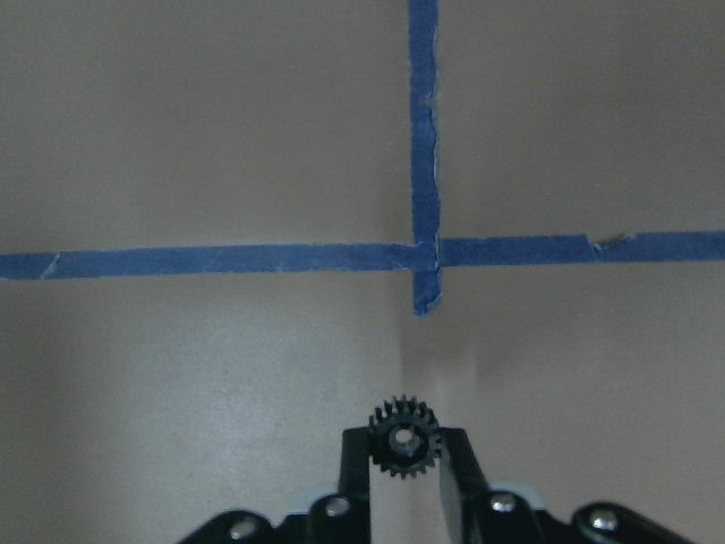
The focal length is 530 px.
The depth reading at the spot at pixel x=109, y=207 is 19.3 cm.
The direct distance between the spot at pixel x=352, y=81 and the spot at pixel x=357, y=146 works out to 2.2 cm.
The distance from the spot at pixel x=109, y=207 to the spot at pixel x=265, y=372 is 8.3 cm.
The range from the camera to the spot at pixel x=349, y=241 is 18.8 cm.
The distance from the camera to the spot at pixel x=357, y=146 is 18.3 cm.
